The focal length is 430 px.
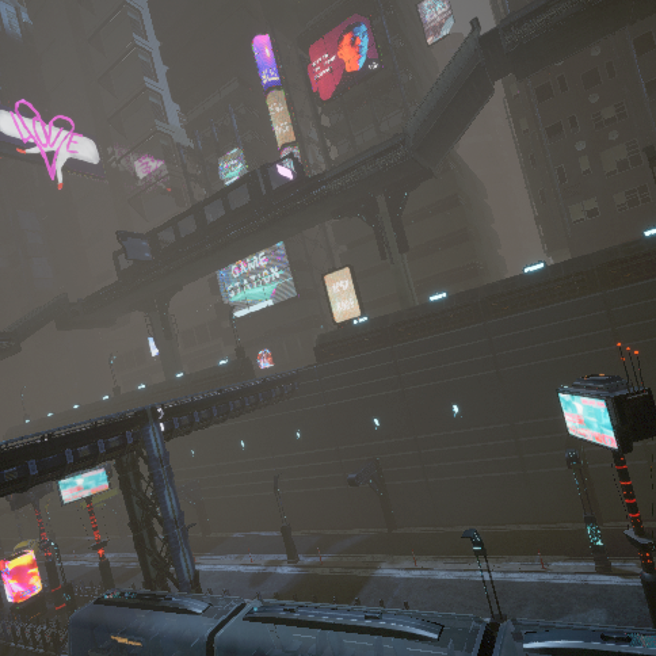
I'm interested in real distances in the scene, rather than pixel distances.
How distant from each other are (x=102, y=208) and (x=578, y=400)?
70.5m

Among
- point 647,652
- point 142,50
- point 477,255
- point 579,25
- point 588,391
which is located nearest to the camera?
point 647,652

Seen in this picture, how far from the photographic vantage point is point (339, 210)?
3337cm

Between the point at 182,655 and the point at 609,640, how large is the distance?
13.2 meters

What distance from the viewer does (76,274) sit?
74.2 m

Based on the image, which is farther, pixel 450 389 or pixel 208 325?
pixel 208 325

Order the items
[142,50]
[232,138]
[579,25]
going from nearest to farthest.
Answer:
[579,25] → [232,138] → [142,50]

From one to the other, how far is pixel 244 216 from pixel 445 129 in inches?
616

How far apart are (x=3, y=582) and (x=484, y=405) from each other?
148 feet

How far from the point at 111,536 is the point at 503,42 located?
53.4 metres

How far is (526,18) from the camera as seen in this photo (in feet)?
77.6

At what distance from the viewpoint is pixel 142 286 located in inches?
1624

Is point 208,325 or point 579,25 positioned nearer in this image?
point 579,25

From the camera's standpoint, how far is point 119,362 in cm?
6700

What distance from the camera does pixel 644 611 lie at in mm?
15428

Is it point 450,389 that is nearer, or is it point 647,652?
point 647,652

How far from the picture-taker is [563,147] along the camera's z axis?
3108 centimetres

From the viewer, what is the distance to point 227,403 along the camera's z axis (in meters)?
25.2

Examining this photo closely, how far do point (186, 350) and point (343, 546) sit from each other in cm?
3889

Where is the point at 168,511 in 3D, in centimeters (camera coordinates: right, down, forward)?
(-753, 873, 2025)

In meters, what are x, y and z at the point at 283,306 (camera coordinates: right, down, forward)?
(-4.52, -2.07, 45.14)

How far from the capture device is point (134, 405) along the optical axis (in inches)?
1667

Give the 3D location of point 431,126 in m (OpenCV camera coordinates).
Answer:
(6.34, -12.18, 26.96)
